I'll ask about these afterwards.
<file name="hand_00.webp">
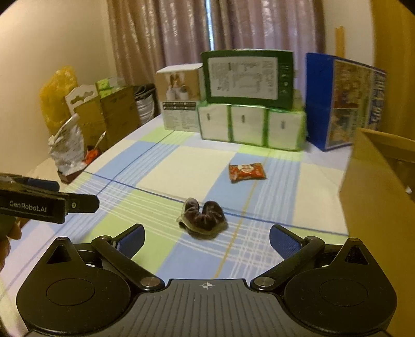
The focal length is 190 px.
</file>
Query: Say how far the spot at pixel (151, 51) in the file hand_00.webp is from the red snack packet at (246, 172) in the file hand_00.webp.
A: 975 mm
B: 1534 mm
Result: B
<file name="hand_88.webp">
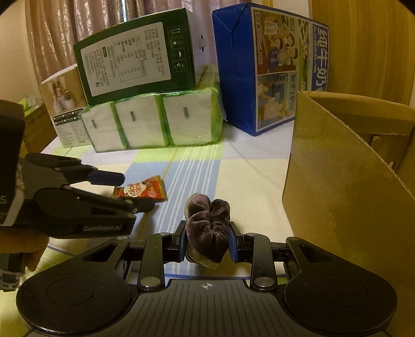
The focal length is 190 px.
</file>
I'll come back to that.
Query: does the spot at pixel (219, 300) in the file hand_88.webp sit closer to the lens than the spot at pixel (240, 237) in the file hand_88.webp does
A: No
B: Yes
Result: B
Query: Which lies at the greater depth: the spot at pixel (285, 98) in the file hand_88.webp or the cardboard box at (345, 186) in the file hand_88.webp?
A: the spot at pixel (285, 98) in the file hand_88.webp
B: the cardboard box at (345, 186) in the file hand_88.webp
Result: A
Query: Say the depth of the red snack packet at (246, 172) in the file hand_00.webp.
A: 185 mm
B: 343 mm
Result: B
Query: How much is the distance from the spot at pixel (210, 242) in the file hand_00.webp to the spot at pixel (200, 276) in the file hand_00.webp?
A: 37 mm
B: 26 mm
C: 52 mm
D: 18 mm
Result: C
